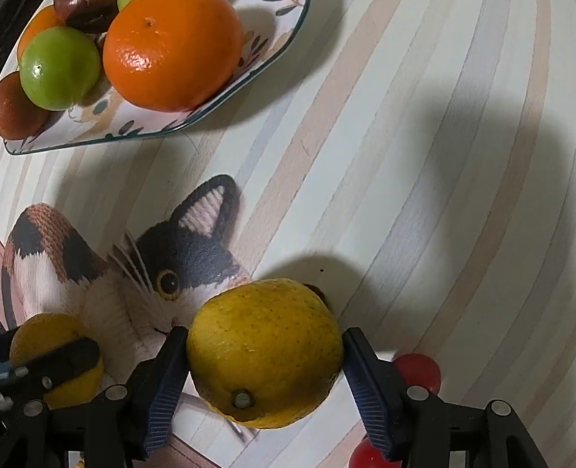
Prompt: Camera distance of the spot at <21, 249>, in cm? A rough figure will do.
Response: The estimated depth of the spot at <21, 249> from the camera is 19 centimeters.

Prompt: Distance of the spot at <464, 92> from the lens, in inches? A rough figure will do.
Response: The spot at <464, 92> appears at a camera distance of 5 inches.

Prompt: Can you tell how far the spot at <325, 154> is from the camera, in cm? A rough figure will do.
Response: The spot at <325, 154> sits 13 centimeters from the camera.

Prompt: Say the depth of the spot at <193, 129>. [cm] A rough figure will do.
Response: Relative to the camera, the spot at <193, 129> sits at a depth of 15 centimeters.

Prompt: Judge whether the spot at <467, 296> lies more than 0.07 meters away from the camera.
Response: Yep

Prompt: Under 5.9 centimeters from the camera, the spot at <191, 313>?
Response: Nope

